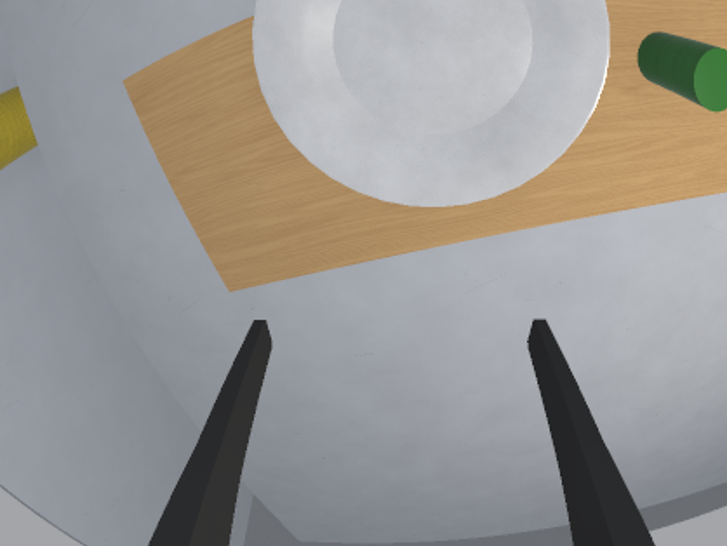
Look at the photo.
### Would a 2.9 inches advance of the TCP along its approach vector fall short of the cylinder?
Options: No | Yes
Yes

### which one closer to gripper, the spot at (477, 345) or the plate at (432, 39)?
Options: the spot at (477, 345) | the plate
the plate

### Relative to my fingertips, how far to the side is the cylinder?
Options: right 6.9 inches | left 6.9 inches
right 6.9 inches

